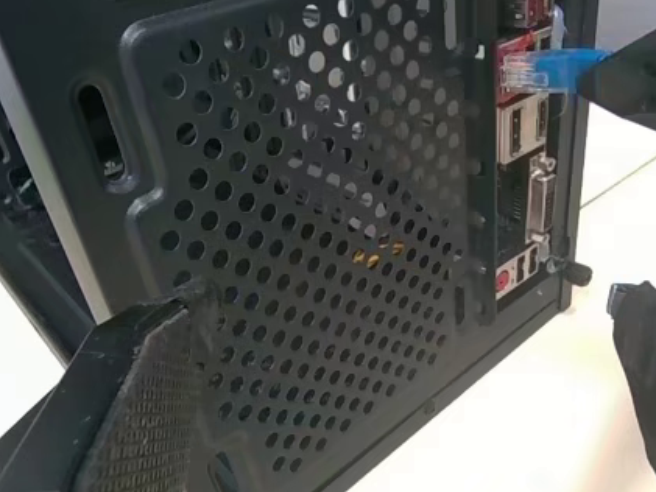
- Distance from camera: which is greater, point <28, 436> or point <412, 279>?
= point <412, 279>
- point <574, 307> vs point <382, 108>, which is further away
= point <574, 307>
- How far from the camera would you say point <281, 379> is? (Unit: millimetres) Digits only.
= 175
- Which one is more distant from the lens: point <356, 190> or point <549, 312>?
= point <549, 312>
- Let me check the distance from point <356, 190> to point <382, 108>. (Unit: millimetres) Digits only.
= 23
